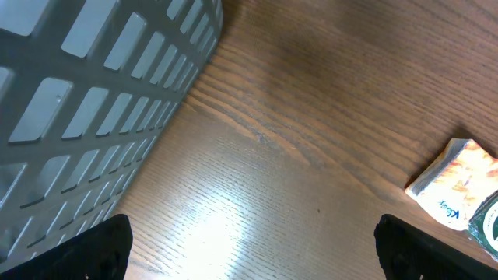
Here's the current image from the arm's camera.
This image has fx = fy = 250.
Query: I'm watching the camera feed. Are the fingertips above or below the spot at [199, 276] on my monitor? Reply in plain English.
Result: The fingertips appear above the spot at [199, 276] in the picture.
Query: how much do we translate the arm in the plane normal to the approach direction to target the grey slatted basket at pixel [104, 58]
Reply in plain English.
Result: The offset is 2.6 inches to the left and 2.2 inches up.
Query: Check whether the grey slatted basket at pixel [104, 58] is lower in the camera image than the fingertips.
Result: No.
